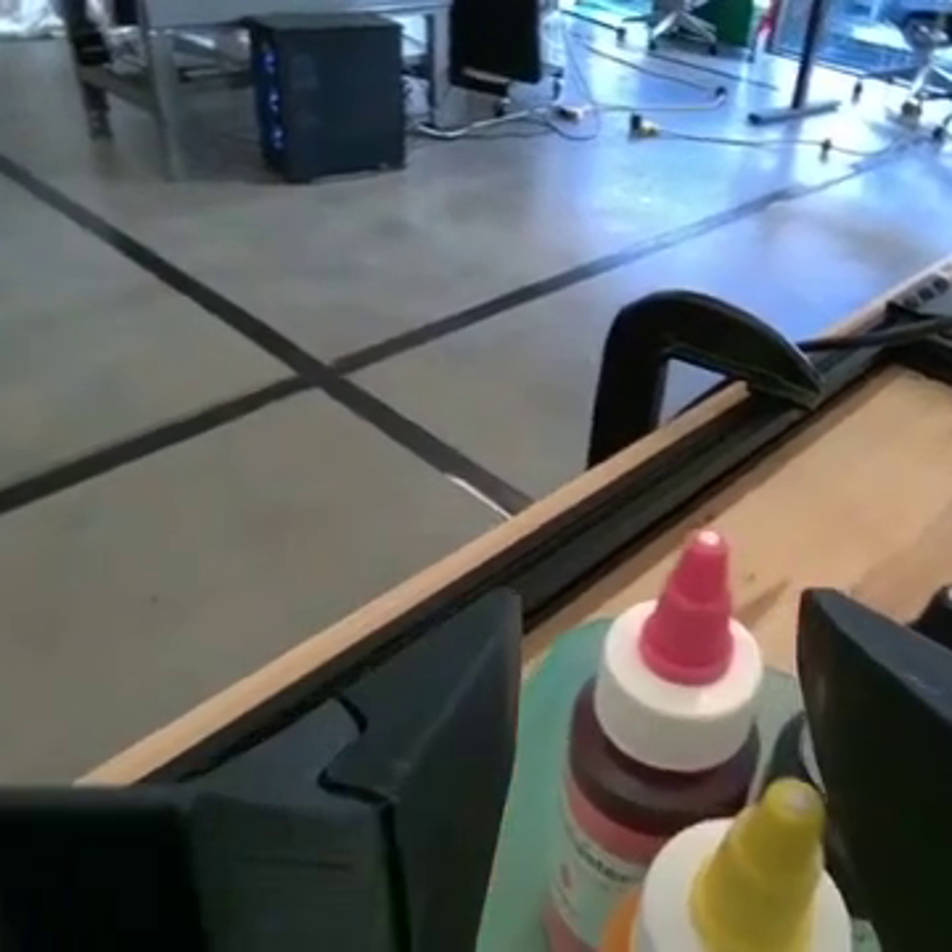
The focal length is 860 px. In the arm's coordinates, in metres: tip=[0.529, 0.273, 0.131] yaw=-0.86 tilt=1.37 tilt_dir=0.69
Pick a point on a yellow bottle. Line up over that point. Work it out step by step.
Yellow bottle: at (736, 895)
Going straight down, the gripper lands: below the picture
Gap right in the picture ≈ 0.011 m
Gap up in the picture ≈ -0.019 m (as if seen from straight overhead; perspective puts the point's pixel above the landing spot)
Picture right, in the arm's axes = (cos(yaw), sin(yaw)) = (cos(-0.86), sin(-0.86)) = (0.652, -0.758)
Picture up, in the arm's axes = (-sin(yaw), cos(yaw)) = (0.758, 0.652)
Move = gap right × picture right + gap up × picture up = 0.011 × (0.652, -0.758) + (-0.019) × (0.758, 0.652) = (-0.007, -0.021) m
New position = tip + move = (0.529, 0.273) + (-0.007, -0.021) = (0.522, 0.252) m
Length of the move = √((-0.007)² + (-0.021)²) = 0.022 m
Lined up before moving (within 0.02 m)? 0.022 ≥ 0.02, so no
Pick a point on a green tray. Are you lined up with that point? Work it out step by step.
Green tray: at (509, 903)
Going straight down, the gripper lands: below the picture
Gap right in the picture ≈ -0.017 m
Gap up in the picture ≈ 0.035 m
Picture right, in the arm's axes = (cos(yaw), sin(yaw)) = (cos(-0.86), sin(-0.86)) = (0.652, -0.758)
Picture up, in the arm's axes = (-sin(yaw), cos(yaw)) = (0.758, 0.652)
Move = gap right × picture right + gap up × picture up = -0.017 × (0.652, -0.758) + 0.035 × (0.758, 0.652) = (0.015, 0.036) m
New position = tip + move = (0.529, 0.273) + (0.015, 0.036) = (0.544, 0.309) m
Length of the move = √(0.015² + 0.036²) = 0.039 m
Lined up (within 0.02 m)? 0.039 ≥ 0.02, so no
